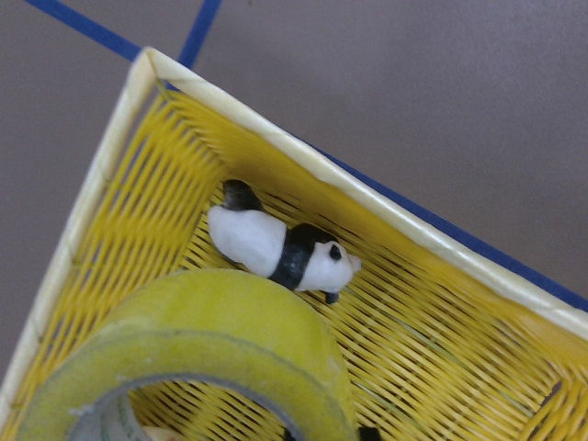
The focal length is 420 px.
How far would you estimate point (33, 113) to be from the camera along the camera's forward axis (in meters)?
0.272

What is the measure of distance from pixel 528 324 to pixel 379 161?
111 millimetres

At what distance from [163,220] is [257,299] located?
13.2 centimetres

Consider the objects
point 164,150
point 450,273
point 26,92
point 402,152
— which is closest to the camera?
point 450,273

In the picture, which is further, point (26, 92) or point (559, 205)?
point (26, 92)

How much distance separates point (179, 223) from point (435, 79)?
0.163 m

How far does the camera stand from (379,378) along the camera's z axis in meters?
0.247

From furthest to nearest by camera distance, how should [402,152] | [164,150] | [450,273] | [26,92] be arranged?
[26,92]
[402,152]
[164,150]
[450,273]

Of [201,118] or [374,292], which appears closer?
[201,118]

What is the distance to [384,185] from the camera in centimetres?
24.2

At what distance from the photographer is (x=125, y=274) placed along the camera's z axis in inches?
9.20

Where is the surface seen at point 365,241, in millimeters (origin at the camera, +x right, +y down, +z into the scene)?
(40, 13, 241)

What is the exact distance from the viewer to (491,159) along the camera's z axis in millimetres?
231

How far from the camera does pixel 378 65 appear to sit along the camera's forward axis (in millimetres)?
235

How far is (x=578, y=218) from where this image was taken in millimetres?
227

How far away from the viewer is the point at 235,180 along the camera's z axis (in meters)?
0.238

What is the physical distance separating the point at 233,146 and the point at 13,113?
16.7cm

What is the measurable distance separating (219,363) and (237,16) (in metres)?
0.207

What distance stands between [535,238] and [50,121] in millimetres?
300

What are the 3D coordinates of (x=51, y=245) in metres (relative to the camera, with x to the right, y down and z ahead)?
(-0.161, 0.018, 0.281)

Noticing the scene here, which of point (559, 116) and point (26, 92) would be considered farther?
point (26, 92)

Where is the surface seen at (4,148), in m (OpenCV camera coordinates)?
(-0.192, -0.047, 0.279)

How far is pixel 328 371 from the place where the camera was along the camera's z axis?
11.0 centimetres
